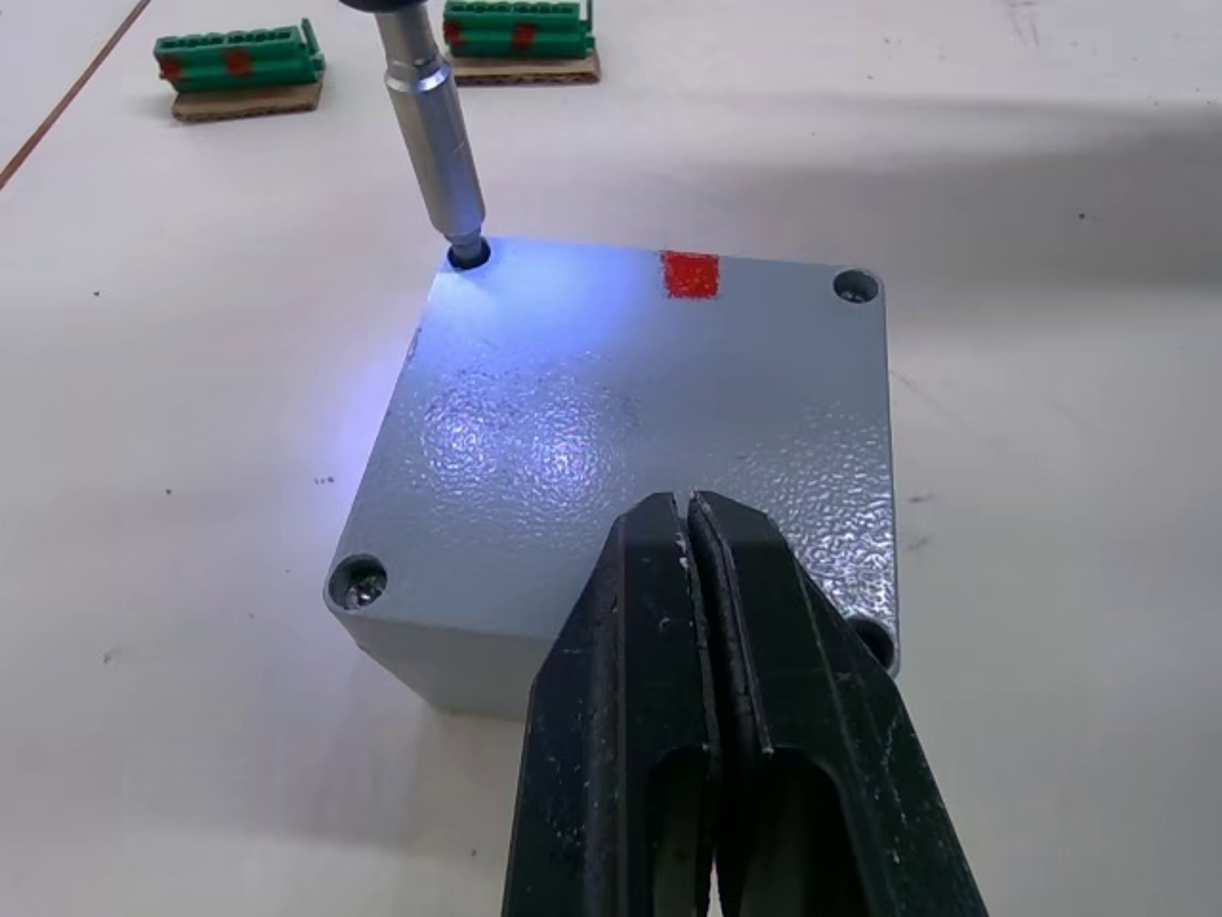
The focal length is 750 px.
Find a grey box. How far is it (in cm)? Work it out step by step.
Location: (579, 381)
Opposite edges: (365, 476), (890, 476)
Apparent size = 890 - 365 = 525 px
Real size ~ 7.4 cm
Distance = focal length * real size / apparent size = 750 * 7.4 / 525 = 10.6 cm
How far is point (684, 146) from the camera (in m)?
0.224
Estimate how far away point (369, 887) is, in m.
0.126
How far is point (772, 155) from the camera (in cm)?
22.3
